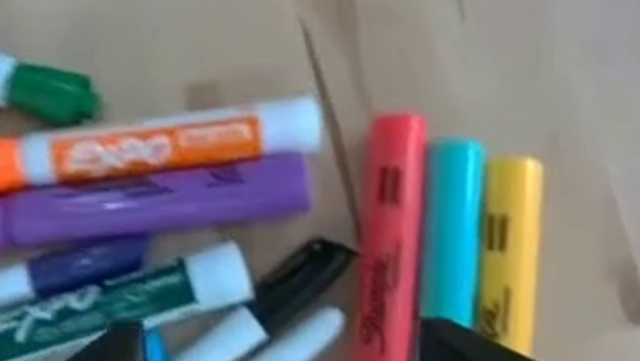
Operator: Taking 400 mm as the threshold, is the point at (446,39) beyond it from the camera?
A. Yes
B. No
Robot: B
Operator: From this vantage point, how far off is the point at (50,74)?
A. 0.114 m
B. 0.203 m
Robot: B
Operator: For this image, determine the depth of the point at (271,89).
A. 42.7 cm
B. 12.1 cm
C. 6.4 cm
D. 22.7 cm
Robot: D
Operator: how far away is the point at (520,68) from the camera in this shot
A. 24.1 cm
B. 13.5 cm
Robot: A
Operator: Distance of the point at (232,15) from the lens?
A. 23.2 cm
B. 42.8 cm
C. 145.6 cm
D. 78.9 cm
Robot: A
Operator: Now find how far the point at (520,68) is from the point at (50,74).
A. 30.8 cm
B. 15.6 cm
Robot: B
